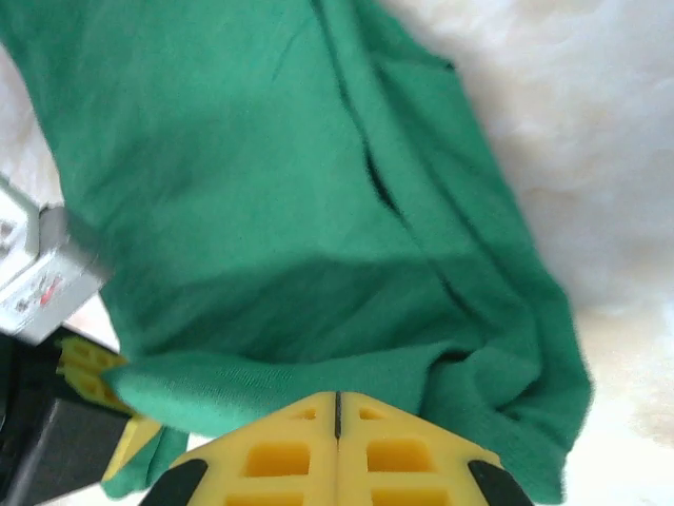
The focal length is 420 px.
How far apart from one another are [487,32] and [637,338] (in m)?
0.131

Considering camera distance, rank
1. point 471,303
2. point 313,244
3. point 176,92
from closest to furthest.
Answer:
point 471,303 < point 313,244 < point 176,92

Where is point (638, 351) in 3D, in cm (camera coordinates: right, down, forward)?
(11.0, 3.4, 14.9)

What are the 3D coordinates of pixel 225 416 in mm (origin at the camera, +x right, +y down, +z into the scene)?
(-42, 60, 155)

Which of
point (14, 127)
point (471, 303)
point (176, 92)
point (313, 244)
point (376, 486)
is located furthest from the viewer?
point (14, 127)

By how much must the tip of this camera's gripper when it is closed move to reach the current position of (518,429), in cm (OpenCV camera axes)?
(5.6, 1.9, 3.6)

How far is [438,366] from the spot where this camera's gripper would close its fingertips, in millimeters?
62

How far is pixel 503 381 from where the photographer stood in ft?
0.463

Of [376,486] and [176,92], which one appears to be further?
[176,92]

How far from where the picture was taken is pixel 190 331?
0.244 meters

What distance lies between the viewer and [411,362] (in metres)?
0.145

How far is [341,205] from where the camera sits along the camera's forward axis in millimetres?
192

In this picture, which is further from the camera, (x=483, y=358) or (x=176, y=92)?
(x=176, y=92)

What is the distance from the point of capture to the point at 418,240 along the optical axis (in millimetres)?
175

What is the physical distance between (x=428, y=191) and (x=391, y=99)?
0.141 ft

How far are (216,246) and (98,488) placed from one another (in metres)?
0.244

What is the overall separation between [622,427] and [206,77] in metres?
0.254

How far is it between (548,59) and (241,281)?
17.5 cm

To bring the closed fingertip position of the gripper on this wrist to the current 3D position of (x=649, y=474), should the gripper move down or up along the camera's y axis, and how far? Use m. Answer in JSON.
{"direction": "down", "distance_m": 0.044}

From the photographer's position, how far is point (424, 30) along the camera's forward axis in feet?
0.586

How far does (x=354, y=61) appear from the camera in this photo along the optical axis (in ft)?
0.584

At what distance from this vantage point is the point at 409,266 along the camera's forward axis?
0.595 ft

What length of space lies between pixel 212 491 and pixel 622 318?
0.155 meters

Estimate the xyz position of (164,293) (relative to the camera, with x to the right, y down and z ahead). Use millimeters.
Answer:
(-106, 22, 255)

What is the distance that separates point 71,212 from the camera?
16.2 cm

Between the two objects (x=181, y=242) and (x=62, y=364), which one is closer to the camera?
(x=62, y=364)

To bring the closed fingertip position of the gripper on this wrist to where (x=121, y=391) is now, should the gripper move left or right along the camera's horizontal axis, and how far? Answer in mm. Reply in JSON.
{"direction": "left", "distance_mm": 97}
